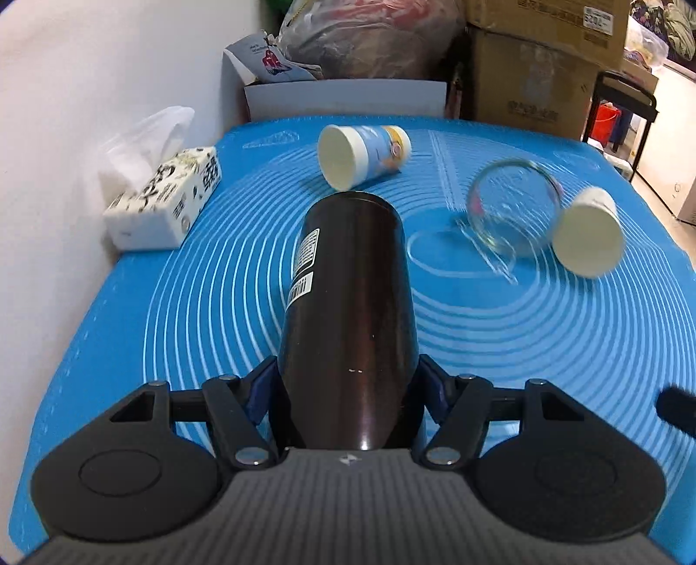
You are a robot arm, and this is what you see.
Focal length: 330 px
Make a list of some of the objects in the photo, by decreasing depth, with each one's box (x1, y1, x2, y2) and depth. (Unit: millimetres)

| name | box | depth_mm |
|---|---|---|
| white box | [244, 79, 447, 122] | 482 |
| cardboard box | [474, 30, 599, 140] | 458 |
| clear plastic bag | [278, 0, 463, 79] | 443 |
| white paper cup | [318, 125, 412, 191] | 295 |
| clear glass cup | [466, 159, 562, 257] | 260 |
| tissue box | [104, 147, 221, 251] | 255 |
| white paper cup | [552, 187, 625, 278] | 216 |

